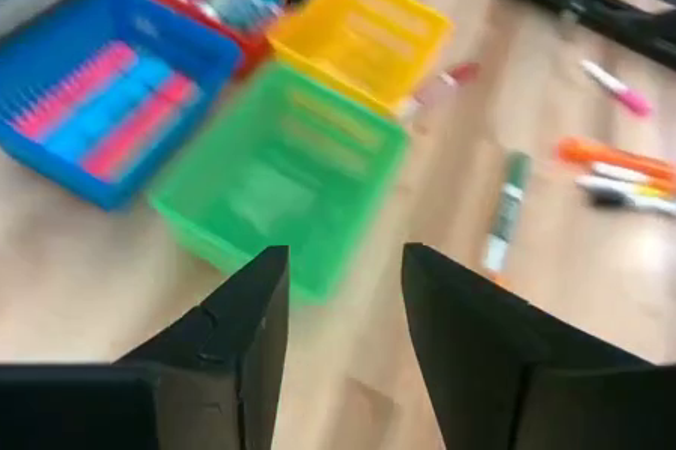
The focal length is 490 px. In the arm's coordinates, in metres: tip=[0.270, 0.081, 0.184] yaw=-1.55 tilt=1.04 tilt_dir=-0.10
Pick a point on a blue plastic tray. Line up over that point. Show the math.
Blue plastic tray: pixel (110, 14)
Spot straight below the gripper: (253, 446)
Error right in the image ≈ -0.133 m
Error up in the image ≈ 0.277 m
Image right, in the arm's axes = (cos(yaw), sin(yaw)) = (cos(-1.55), sin(-1.55)) = (0.021, -1.000)
Image up, in the arm's axes = (-sin(yaw), cos(yaw)) = (1.000, 0.021)
Move = error right * image right + error up * image up = -0.133 * (0.021, -1.000) + 0.277 * (1.000, 0.021) = (0.274, 0.139) m
Target = tip + move = (0.270, 0.081) + (0.274, 0.139) = (0.544, 0.220) m
Length of the move = sqrt(0.274^2 + 0.139^2) = 0.307 m
Lined up before the move (within 0.02 m)? 0.307 >= 0.02, so no
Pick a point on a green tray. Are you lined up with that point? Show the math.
Green tray: pixel (277, 181)
Spot straight below the gripper: (253, 446)
Error right in the image ≈ 0.006 m
Error up in the image ≈ 0.178 m
Image right, in the arm's axes = (cos(yaw), sin(yaw)) = (cos(-1.55), sin(-1.55)) = (0.021, -1.000)
Image up, in the arm's axes = (-sin(yaw), cos(yaw)) = (1.000, 0.021)
Move = error right * image right + error up * image up = 0.006 * (0.021, -1.000) + 0.178 * (1.000, 0.021) = (0.178, -0.002) m
Target = tip + move = (0.270, 0.081) + (0.178, -0.002) = (0.448, 0.079) m
Length of the move = sqrt(0.178^2 + (-0.002)^2) = 0.178 m
Lined up (within 0.02 m)? 0.178 >= 0.02, so no
